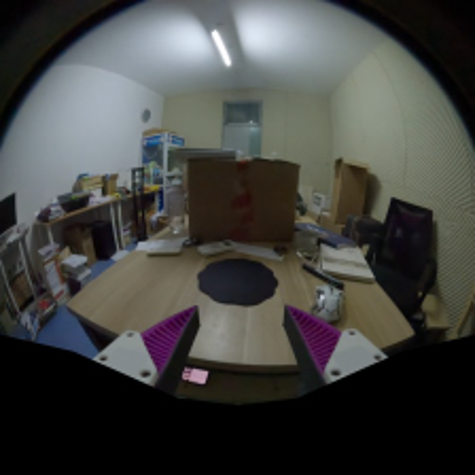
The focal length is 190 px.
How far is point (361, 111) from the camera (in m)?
1.710
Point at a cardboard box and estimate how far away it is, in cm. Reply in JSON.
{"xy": [251, 200], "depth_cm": 66.6}
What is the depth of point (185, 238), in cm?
72.5
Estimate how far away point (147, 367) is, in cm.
6.2
